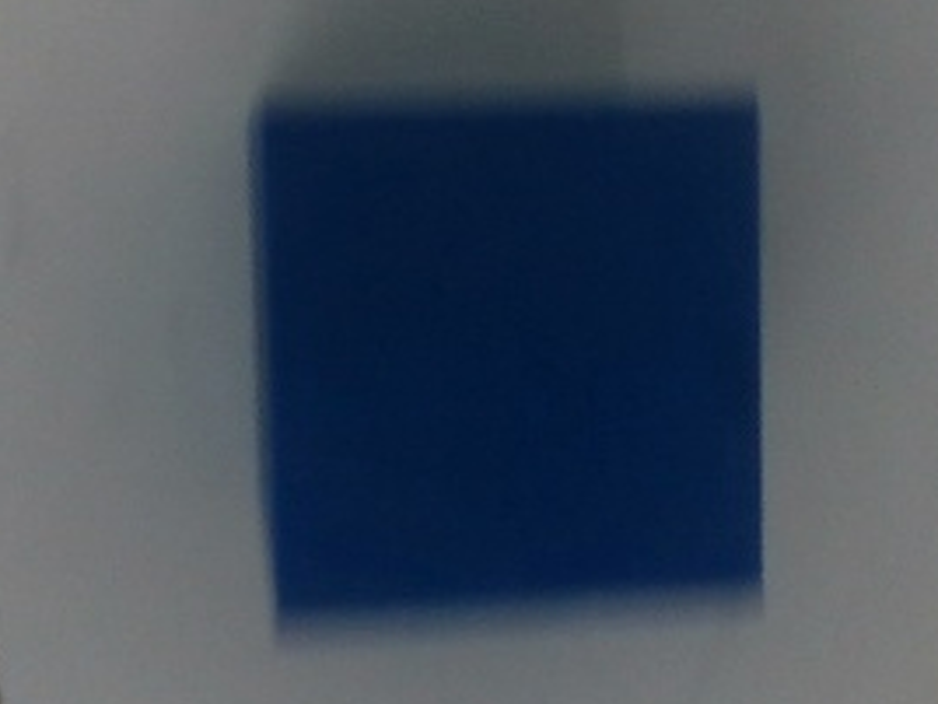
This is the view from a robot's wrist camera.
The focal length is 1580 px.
depth of the blue cube seen at (512, 355) = 0.160 m
breadth of the blue cube seen at (512, 355) = 0.052 m
